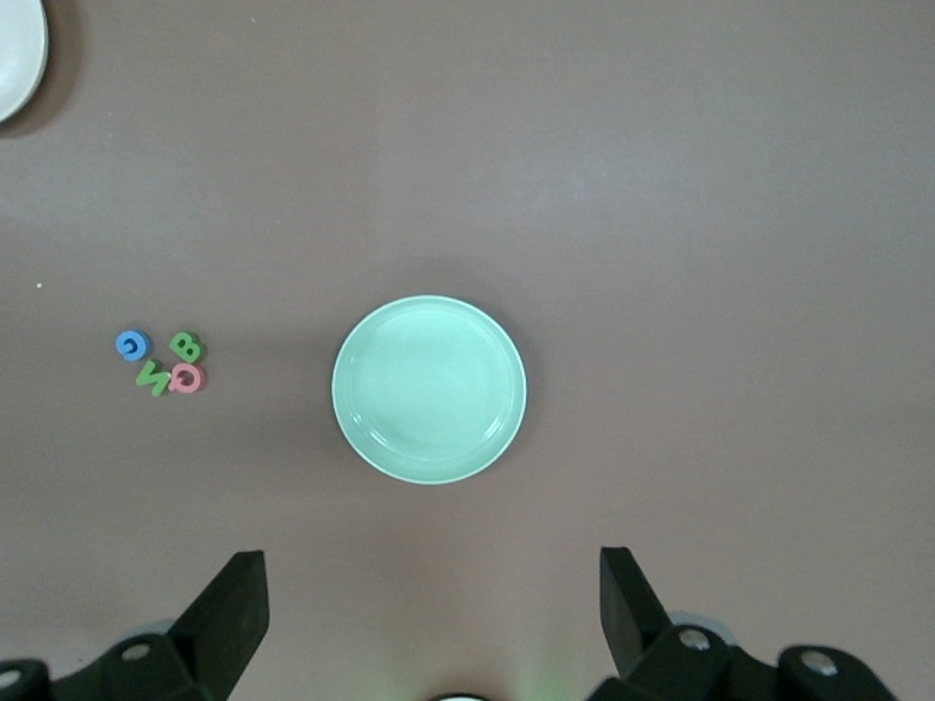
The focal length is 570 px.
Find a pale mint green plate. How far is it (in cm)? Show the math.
Position in the image: (428, 389)
Edge pixels: (332, 389), (526, 389)
Apparent size = 526 - 332 = 194 px
Real size ~ 19.7 cm
Distance from the camera = focal length * real size / apparent size = 570 * 19.7 / 194 = 57.9 cm
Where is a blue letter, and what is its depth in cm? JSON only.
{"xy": [132, 346], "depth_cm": 59.3}
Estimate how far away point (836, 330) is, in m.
0.580
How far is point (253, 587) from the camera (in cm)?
14.0
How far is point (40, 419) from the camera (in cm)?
61.8
